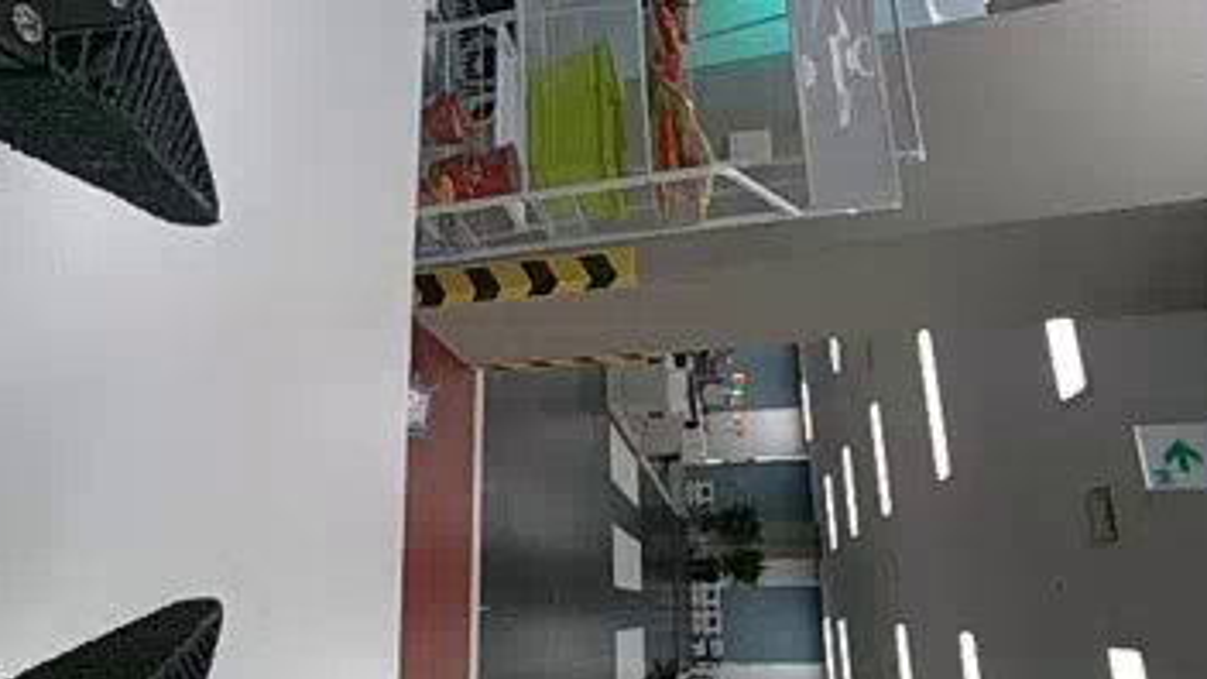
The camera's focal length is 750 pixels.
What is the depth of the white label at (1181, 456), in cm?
261.9
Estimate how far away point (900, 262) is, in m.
2.214
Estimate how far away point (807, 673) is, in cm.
1098.7
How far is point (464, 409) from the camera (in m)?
3.181
